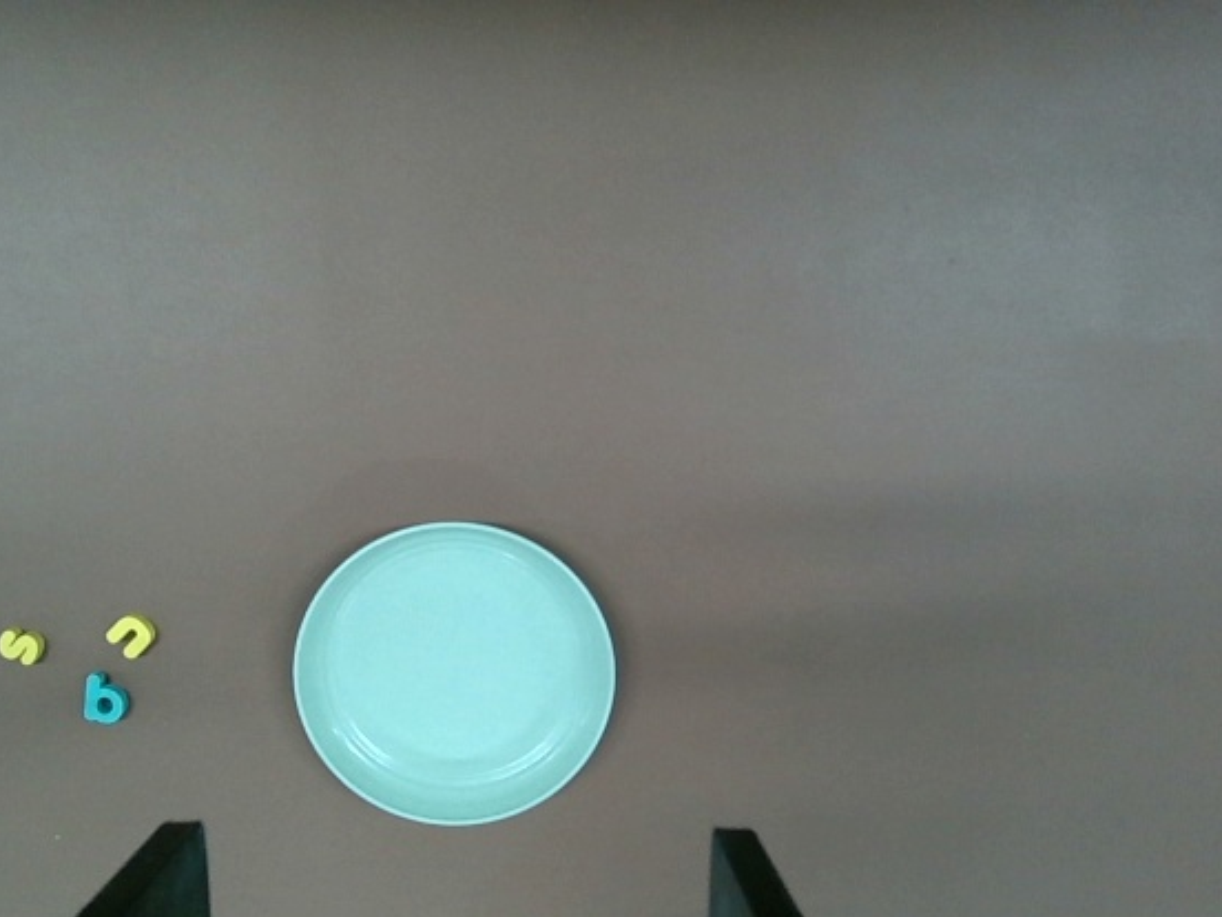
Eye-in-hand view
Question: width of the blue plate located at <457, 663>?
Answer: 197 mm

Question: Please tell me the depth of the blue plate located at <457, 663> as seen from the camera.
Answer: 549 mm

